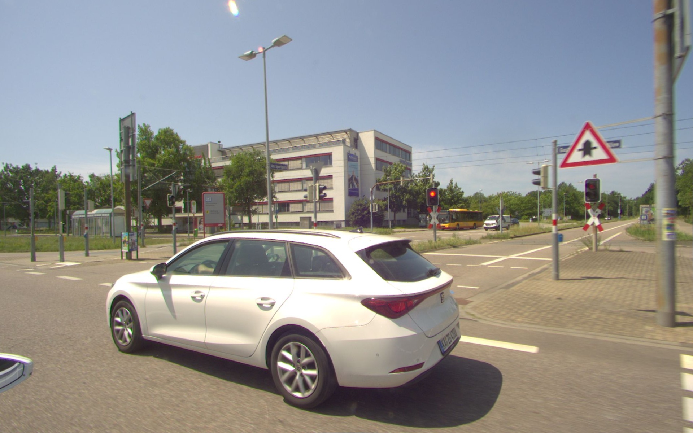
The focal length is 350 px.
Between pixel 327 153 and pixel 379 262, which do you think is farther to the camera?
pixel 327 153

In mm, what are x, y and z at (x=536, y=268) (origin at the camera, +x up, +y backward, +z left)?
(-1422, -11628, -6214)

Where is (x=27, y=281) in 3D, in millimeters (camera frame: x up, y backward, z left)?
(-1604, -10055, 9052)

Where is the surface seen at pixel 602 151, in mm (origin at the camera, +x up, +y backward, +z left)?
(1105, -5696, -4104)

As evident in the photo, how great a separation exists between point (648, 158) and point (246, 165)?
42.0 meters

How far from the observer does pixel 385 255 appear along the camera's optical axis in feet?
9.56

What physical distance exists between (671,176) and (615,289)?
3766mm

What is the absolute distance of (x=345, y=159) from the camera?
50974 mm

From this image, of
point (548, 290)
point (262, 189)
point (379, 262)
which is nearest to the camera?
point (379, 262)

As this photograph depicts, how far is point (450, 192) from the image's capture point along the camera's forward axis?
66869 millimetres

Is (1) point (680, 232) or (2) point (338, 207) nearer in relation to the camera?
(1) point (680, 232)

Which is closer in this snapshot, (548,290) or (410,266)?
(410,266)

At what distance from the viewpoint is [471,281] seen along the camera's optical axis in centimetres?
945

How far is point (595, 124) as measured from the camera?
5876 mm

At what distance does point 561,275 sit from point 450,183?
61.0 metres

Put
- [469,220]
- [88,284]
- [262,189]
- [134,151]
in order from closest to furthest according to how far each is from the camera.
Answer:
[88,284]
[134,151]
[262,189]
[469,220]

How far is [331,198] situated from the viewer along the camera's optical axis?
170ft

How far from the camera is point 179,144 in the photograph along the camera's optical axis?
55.9 m

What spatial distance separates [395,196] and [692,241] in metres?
33.0

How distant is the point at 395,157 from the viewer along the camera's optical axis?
6293 centimetres

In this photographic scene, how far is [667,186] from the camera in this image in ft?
16.7

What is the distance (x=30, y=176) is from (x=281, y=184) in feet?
176

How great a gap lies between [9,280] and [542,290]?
47.5ft
